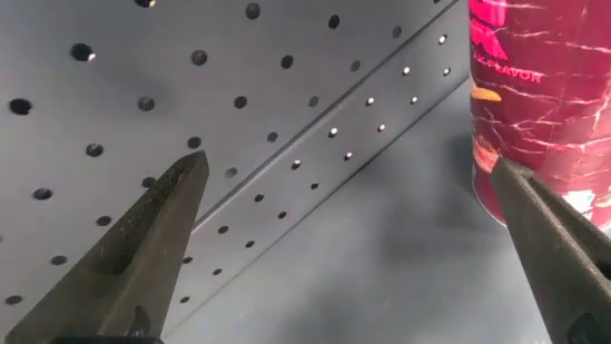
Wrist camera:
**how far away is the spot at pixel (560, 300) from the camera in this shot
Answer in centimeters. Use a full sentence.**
The z-distance from the camera to the spot at pixel (560, 300) is 8.4 centimeters.

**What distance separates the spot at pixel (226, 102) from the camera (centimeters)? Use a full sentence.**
The range from the camera to the spot at pixel (226, 102) is 14.6 centimeters.

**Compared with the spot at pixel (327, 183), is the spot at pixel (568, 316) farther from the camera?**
No.

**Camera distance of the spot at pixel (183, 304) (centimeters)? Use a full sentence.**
The spot at pixel (183, 304) lies at roughly 20.4 centimeters from the camera.

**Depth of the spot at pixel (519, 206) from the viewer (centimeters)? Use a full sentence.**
The z-distance from the camera to the spot at pixel (519, 206) is 10.4 centimeters.

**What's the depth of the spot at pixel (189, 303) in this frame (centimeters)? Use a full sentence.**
The distance from the camera to the spot at pixel (189, 303) comes out to 20.7 centimeters.

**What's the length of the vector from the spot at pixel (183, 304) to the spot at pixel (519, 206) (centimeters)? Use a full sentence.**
The segment joining the spot at pixel (183, 304) and the spot at pixel (519, 206) has a length of 17.8 centimeters.

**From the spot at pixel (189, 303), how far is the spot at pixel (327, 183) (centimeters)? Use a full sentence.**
The distance from the spot at pixel (189, 303) to the spot at pixel (327, 183) is 10.4 centimeters.

